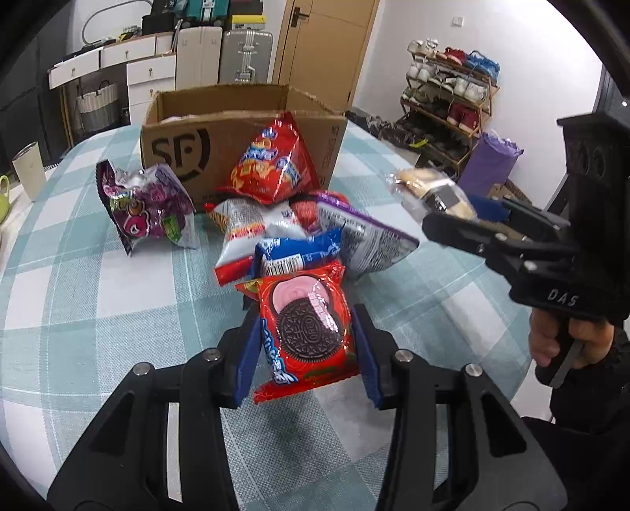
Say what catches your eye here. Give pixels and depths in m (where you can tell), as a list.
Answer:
- white-and-red bag (246, 228): 0.204 m
- red chip bag (272, 165): 0.221 m
- open cardboard box (177, 145): 0.218 m
- cup (28, 173)
- blue pack (291, 255)
- red Oreo pack (305, 328): 0.109 m

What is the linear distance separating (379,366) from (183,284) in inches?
8.17

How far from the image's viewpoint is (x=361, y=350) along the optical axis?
9.0cm

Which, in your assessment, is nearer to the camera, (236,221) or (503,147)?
(236,221)

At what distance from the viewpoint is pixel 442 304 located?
261 millimetres

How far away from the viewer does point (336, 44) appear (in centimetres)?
250.0

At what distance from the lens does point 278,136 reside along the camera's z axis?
0.238 meters

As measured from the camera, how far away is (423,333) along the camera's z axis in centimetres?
22.8

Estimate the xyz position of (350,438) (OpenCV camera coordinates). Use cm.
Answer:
(3.3, 15.3, 14.5)

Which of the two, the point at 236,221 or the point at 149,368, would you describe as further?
the point at 236,221

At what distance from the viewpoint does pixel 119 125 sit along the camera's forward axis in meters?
1.619

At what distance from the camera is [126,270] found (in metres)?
0.208

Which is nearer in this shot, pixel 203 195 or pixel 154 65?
pixel 203 195

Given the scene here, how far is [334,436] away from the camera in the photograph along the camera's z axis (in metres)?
0.145

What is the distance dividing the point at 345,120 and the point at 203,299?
26.4 cm

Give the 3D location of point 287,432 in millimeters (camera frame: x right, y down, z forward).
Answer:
(-16, 141, 143)

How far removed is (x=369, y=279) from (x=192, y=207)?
0.206 metres

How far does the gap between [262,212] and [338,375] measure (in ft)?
0.533
